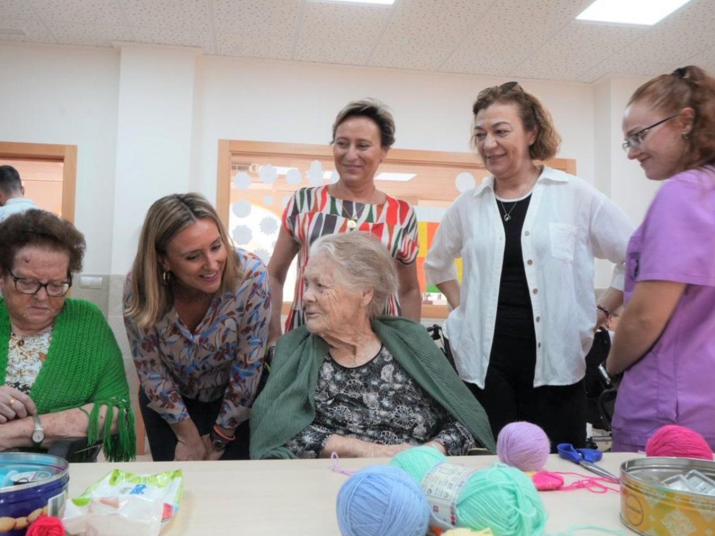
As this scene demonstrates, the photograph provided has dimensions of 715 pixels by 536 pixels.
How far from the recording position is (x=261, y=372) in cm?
177

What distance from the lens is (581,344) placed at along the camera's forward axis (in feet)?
5.85

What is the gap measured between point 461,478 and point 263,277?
3.46 ft

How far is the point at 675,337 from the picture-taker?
1.36m

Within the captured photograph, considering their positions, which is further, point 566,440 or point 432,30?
point 432,30

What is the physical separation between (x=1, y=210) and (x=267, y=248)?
1.84 metres

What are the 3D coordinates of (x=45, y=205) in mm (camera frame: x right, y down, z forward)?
(-4928, -992, 8816)

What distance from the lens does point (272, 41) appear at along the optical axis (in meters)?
3.97

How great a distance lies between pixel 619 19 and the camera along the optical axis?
3.72 metres

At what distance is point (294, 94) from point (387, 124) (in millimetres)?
2480

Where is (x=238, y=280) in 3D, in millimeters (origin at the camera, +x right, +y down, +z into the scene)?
(-353, 37, 1688)

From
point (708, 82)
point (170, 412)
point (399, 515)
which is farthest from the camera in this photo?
point (170, 412)

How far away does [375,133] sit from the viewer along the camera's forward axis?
204 cm

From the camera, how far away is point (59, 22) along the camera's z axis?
3657 mm

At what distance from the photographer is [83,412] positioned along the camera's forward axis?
1.50 meters

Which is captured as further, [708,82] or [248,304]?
[248,304]

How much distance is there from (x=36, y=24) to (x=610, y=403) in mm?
4237

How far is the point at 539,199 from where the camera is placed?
6.07 feet

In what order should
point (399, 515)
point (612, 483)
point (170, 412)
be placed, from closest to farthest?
point (399, 515)
point (612, 483)
point (170, 412)

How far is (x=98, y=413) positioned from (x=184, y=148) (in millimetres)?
2838

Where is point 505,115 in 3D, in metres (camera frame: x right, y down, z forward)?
(0.46, -0.48, 1.83)

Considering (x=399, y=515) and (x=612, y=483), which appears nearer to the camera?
(x=399, y=515)

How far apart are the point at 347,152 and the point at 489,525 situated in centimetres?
146
